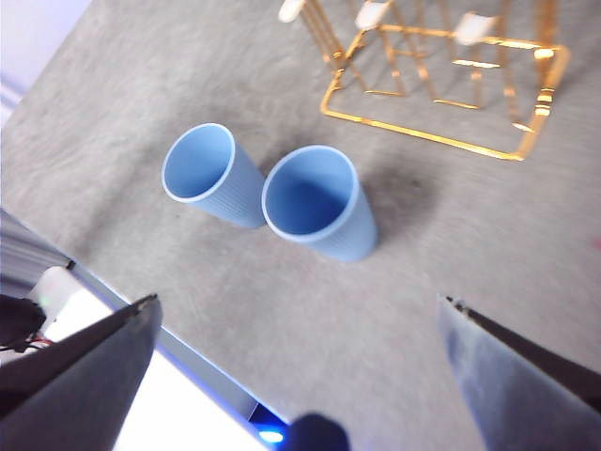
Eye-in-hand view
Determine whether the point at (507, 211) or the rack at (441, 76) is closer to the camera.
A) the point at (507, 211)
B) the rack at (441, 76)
A) the point at (507, 211)
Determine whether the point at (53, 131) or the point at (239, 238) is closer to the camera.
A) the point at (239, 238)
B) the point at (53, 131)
A) the point at (239, 238)
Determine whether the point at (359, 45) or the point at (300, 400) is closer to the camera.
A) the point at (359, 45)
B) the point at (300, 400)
B) the point at (300, 400)
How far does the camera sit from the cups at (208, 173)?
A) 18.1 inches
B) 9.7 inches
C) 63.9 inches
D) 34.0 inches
A) 18.1 inches
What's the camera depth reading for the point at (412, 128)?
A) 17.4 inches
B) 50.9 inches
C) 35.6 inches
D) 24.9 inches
A) 17.4 inches
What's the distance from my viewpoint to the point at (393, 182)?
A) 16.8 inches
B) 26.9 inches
A) 16.8 inches
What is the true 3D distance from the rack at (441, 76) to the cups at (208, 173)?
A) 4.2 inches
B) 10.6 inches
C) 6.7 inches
B) 10.6 inches
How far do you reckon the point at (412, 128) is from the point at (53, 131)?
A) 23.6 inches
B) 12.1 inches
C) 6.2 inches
A) 23.6 inches
